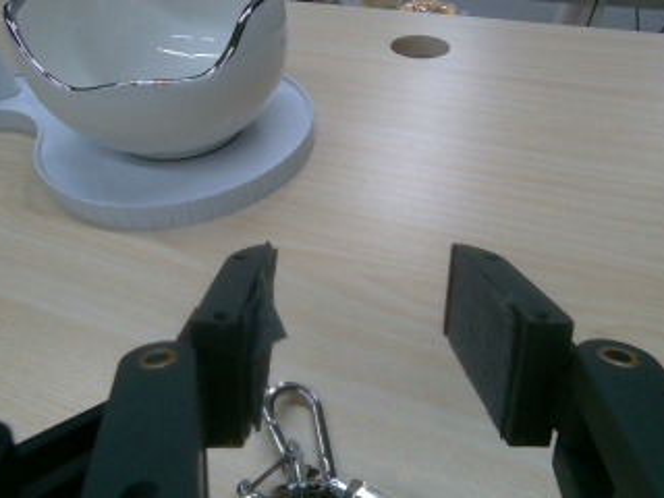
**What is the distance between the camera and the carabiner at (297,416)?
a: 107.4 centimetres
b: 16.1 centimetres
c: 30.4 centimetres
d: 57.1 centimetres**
b

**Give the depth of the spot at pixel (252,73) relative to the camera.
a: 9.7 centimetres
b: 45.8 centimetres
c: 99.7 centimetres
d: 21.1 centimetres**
d

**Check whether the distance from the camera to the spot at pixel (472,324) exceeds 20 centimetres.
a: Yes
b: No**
b

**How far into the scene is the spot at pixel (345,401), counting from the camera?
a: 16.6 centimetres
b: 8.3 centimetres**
a

